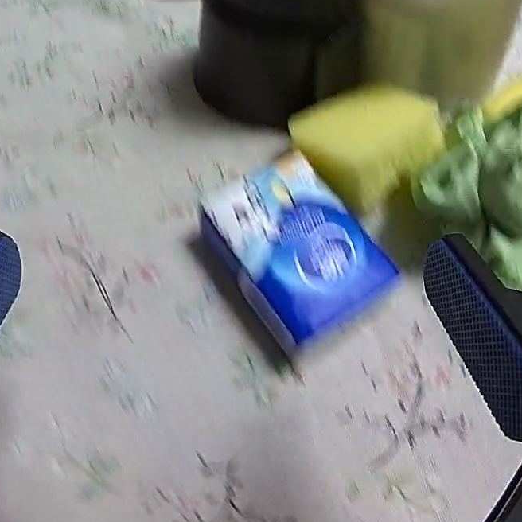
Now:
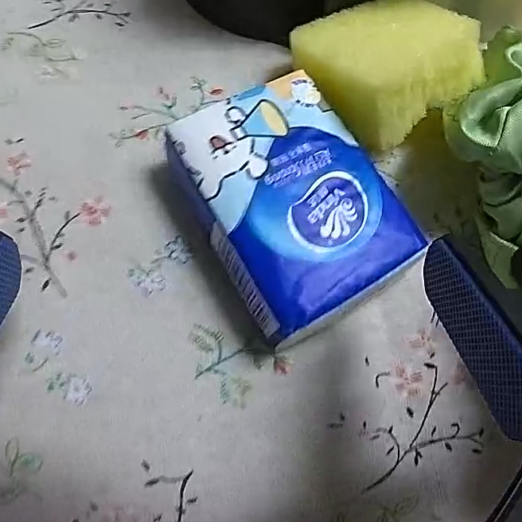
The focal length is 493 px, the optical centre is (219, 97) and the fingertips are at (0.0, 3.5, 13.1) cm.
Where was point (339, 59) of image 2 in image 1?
[327, 142]
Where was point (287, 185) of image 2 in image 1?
[295, 241]
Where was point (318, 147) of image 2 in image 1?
[315, 212]
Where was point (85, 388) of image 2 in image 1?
[150, 404]
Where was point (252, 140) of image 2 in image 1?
[266, 209]
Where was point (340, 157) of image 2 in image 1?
[333, 218]
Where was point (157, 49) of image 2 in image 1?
[184, 142]
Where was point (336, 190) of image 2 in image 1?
[332, 243]
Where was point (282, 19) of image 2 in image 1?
[282, 108]
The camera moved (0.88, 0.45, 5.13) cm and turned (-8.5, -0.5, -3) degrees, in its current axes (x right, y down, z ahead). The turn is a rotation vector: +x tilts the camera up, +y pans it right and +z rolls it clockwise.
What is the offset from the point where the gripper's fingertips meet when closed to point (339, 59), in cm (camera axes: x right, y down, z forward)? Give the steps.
Match in image 1: (327, 142)
Lens distortion: too large to triangulate
Depth by eye ~ 15.6 cm
Right of the camera = (x - centre x) * depth / focal length = (339 - 219) * 15.6 / 493 = 3.8 cm
Down from the camera = (y - centre y) * depth / focal length = (59 - 97) * 15.6 / 493 = -1.2 cm
From the fingertips = (right, down, depth) - fingertips = (3.8, -1.2, 15.6) - (0.0, 3.5, 13.1) = (3.8, -4.7, 2.5) cm
Between the fingers? no
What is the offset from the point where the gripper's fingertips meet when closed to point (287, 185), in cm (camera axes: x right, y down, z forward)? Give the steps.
Match in image 1: (295, 241)
Lens distortion: too large to triangulate
Depth by eye ~ 13.7 cm
Right of the camera = (x - centre x) * depth / focal length = (287 - 219) * 13.7 / 493 = 1.9 cm
Down from the camera = (y - centre y) * depth / focal length = (185 - 97) * 13.7 / 493 = 2.4 cm
From the fingertips = (right, down, depth) - fingertips = (1.9, 2.4, 13.7) - (0.0, 3.5, 13.1) = (1.9, -1.1, 0.6) cm
Between the fingers? maybe
